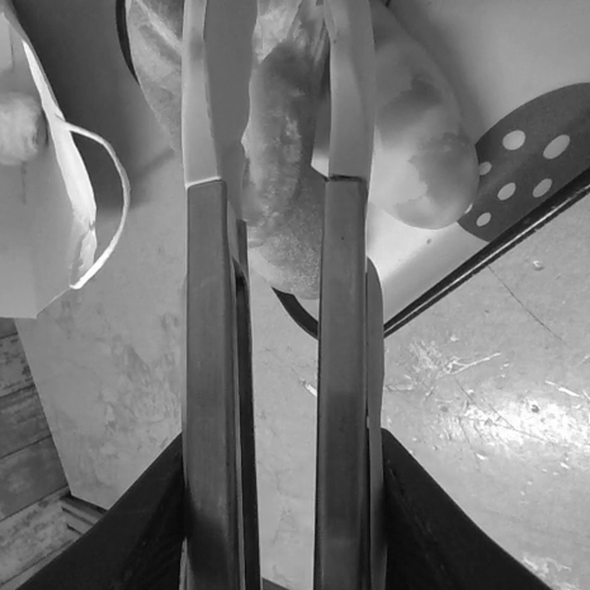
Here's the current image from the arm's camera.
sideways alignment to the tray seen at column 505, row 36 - right by 0.078m
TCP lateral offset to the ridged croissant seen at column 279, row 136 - left by 0.002m
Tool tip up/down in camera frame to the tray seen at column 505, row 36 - up
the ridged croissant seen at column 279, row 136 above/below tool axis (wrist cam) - up by 0.043m
